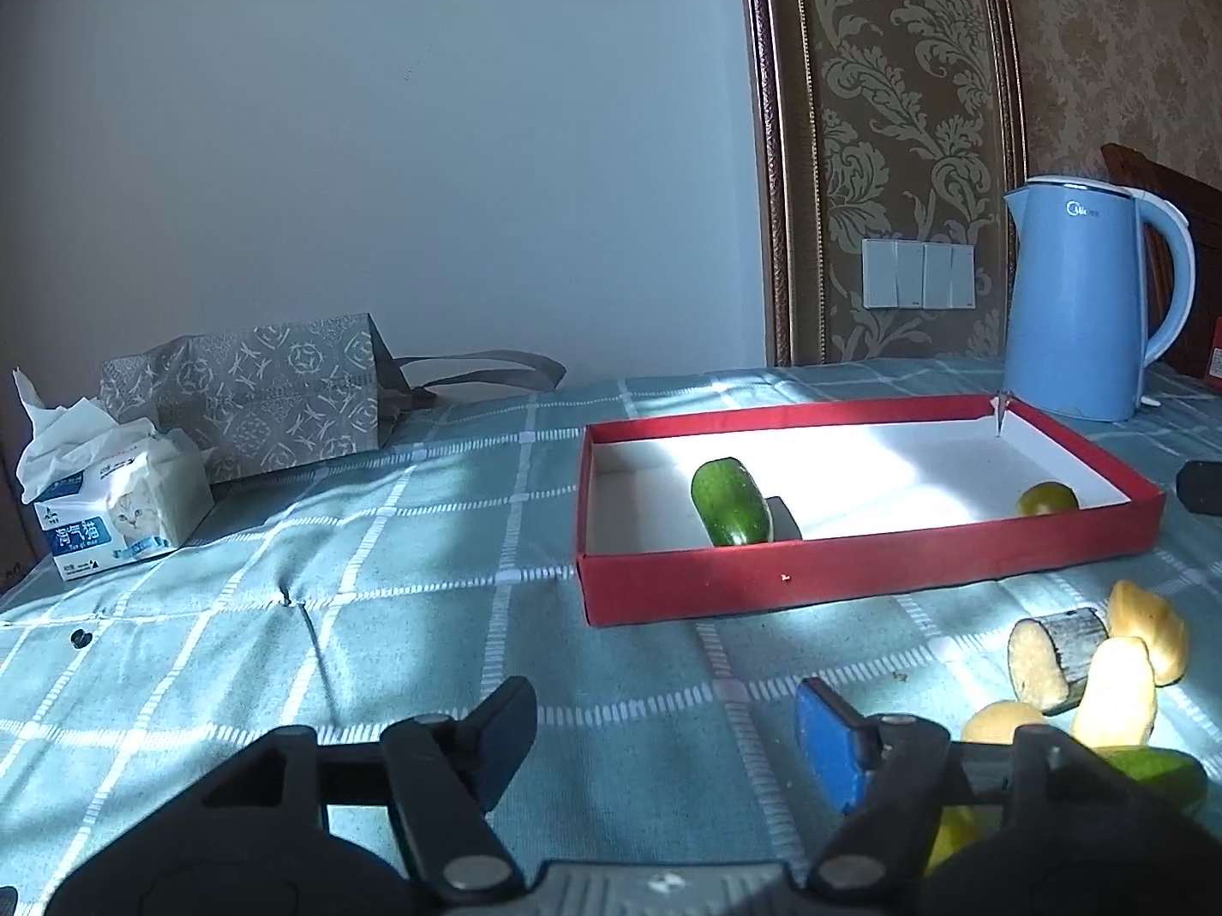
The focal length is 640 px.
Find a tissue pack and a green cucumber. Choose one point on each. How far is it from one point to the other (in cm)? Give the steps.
Tissue pack: pixel (116, 509), depth ≈ 32.8 cm
Green cucumber: pixel (731, 502), depth ≈ 29.9 cm
Difference across the image ≈ 42.1 cm
Depth difference = 32.8 - 29.9 = 2.9 cm
Total distance = sqrt(difference across the image^2 + depth difference^2) = sqrt(42.1^2 + 2.9^2) = 42.2 cm
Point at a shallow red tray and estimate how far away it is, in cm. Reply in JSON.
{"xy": [866, 566], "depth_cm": 26.2}
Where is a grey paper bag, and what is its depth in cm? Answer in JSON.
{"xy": [249, 398], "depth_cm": 45.3}
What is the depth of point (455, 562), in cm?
32.5
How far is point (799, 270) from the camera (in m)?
0.70
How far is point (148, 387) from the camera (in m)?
0.41
